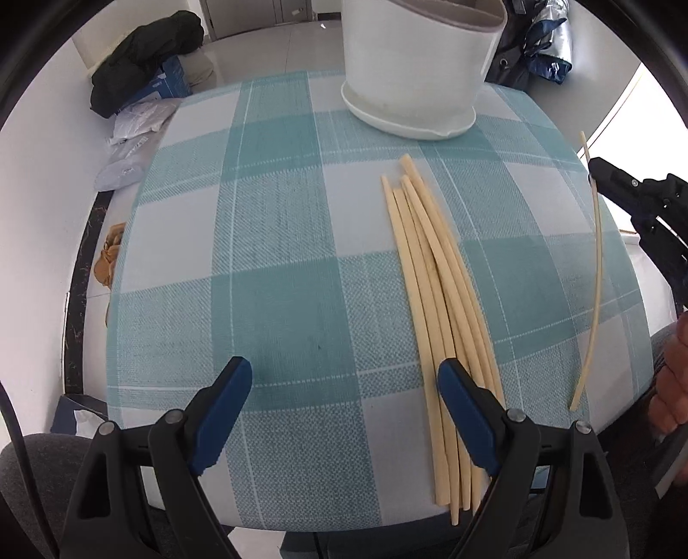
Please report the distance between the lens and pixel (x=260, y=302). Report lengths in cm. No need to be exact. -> Around 13 cm.
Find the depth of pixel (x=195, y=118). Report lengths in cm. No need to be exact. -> 19 cm or so.
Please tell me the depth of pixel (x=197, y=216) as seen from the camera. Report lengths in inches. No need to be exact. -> Approximately 6 in.
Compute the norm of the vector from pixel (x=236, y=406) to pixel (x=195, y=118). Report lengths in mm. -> About 254 mm.
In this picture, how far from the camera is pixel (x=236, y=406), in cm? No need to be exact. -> 9 cm, roughly.
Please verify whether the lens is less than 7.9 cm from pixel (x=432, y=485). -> no
